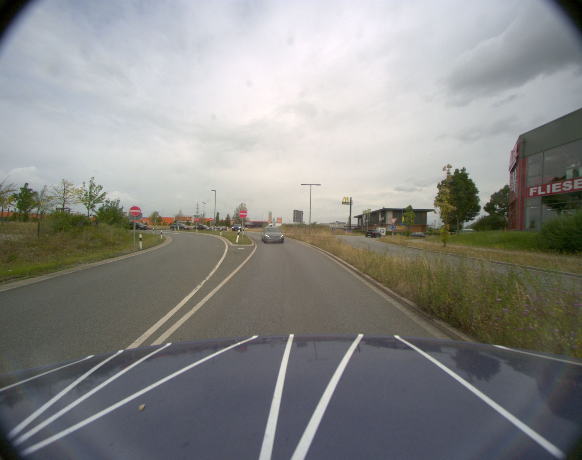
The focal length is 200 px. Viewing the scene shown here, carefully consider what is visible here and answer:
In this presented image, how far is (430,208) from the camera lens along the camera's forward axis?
224 ft

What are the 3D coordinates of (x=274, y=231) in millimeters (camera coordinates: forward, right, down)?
(20780, -1787, -100)

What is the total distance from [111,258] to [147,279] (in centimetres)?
643

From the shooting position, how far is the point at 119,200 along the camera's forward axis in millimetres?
28236

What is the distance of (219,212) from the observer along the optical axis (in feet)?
253

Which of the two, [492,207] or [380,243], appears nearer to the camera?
[380,243]

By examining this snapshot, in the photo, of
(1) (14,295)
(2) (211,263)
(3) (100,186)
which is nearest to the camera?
(1) (14,295)

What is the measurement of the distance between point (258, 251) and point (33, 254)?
1190 cm

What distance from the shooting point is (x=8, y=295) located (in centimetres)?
553

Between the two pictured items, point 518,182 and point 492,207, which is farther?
point 492,207

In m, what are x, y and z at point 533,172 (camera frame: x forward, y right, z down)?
(22.61, 26.67, -6.57)

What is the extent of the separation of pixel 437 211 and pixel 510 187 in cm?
2353

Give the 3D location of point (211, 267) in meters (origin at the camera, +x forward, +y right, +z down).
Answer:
(8.71, -3.44, 1.49)

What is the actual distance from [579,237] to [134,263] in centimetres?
2334

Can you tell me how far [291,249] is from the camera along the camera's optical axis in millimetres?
14591

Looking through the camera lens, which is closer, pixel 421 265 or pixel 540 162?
pixel 421 265

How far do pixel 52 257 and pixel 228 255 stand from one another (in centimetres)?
969

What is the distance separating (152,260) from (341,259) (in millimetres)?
9863

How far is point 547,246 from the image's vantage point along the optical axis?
12.8 metres

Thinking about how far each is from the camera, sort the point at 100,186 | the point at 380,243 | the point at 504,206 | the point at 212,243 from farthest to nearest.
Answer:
the point at 504,206, the point at 100,186, the point at 380,243, the point at 212,243

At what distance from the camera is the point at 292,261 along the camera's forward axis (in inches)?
391

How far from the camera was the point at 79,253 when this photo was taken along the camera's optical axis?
11.6 meters

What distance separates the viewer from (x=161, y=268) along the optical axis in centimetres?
874
